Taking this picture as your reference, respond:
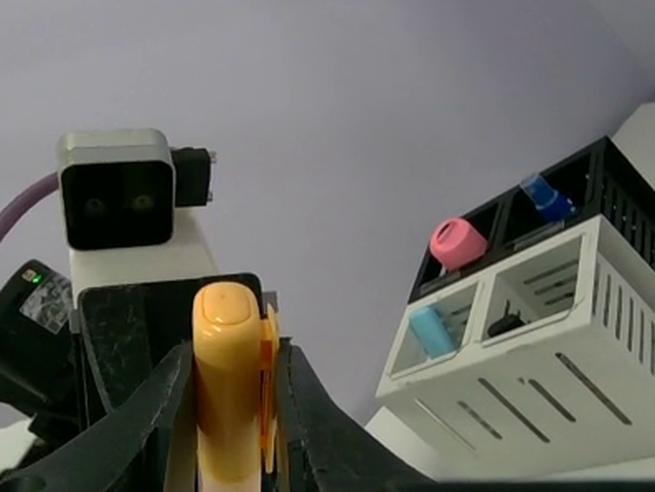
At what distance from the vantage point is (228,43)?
2.313 ft

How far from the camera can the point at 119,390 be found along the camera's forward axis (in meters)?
0.204

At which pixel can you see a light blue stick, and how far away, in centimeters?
(433, 327), 55.3 centimeters

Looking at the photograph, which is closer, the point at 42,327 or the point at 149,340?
the point at 149,340

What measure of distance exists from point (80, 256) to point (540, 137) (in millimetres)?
688

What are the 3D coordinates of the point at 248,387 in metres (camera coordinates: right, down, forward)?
(-0.016, 0.029, 0.131)

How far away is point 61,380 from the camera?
0.950 feet

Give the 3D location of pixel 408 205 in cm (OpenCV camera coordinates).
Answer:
(9.3, -4.7, 78.1)

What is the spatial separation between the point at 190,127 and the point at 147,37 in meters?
0.103

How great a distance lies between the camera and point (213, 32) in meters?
0.699

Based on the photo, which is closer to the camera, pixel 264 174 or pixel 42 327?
pixel 42 327

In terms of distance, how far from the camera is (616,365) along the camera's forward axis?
1.363 feet

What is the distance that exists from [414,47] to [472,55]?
0.072 m

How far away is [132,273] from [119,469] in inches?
6.96

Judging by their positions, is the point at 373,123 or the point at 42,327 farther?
the point at 373,123

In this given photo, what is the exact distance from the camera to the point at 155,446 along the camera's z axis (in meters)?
0.091

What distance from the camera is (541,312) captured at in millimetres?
525

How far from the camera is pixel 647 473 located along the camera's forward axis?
0.452 metres
